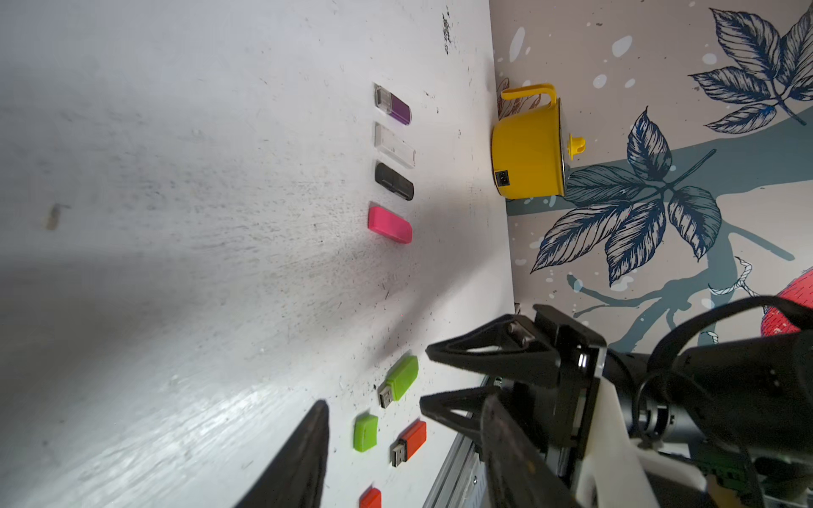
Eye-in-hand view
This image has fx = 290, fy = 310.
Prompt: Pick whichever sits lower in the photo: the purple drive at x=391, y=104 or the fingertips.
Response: The fingertips

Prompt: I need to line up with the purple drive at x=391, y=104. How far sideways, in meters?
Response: 0.012 to the left

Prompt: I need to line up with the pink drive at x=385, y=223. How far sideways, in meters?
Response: 0.016 to the left

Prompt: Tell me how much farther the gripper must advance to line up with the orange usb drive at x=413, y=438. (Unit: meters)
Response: 0.096

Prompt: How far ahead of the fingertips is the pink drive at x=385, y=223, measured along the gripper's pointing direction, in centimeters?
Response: 15.6

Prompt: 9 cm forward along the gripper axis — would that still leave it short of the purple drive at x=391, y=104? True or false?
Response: True

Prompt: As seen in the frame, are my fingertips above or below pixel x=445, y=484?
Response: Above

